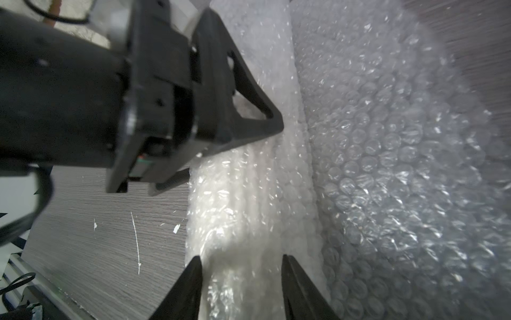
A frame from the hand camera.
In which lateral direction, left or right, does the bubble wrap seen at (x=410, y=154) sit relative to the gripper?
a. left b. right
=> b
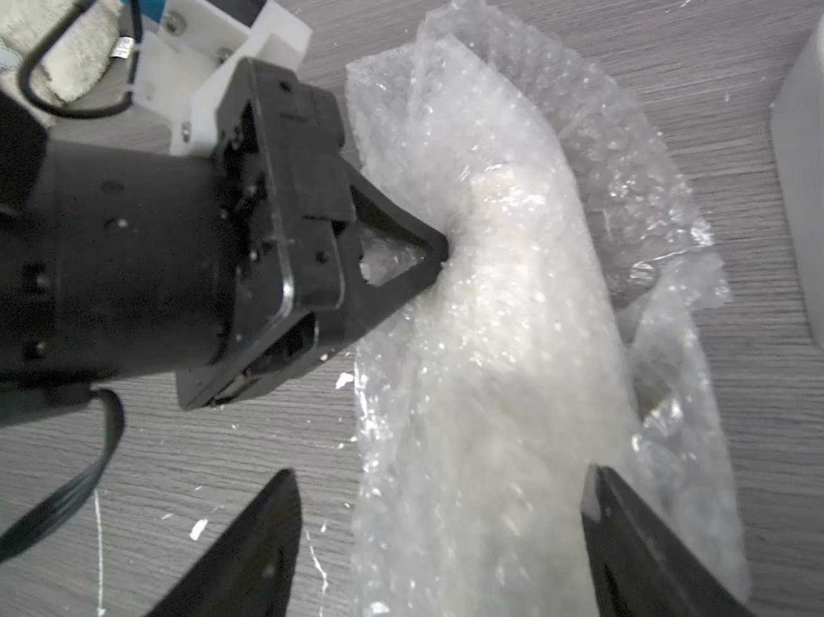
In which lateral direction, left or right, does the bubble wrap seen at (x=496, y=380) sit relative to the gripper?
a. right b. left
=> a
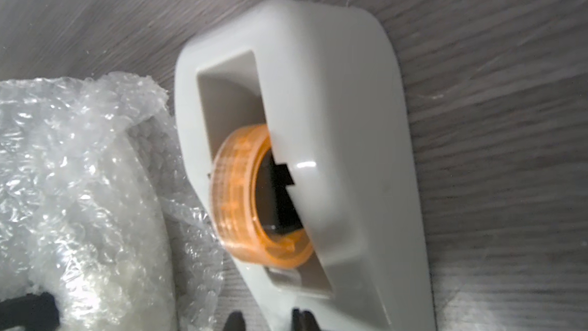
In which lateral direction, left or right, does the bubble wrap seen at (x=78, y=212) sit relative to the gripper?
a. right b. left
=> b
